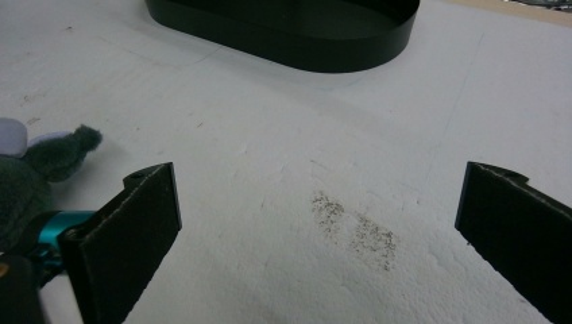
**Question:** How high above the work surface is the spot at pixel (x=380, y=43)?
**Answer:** It's 0.8 inches up.

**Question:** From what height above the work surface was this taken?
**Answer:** It's 5.7 inches up.

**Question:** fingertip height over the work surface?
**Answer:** The drop is 2.0 inches.

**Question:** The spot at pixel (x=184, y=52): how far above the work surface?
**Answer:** It's 0.0 inches up.

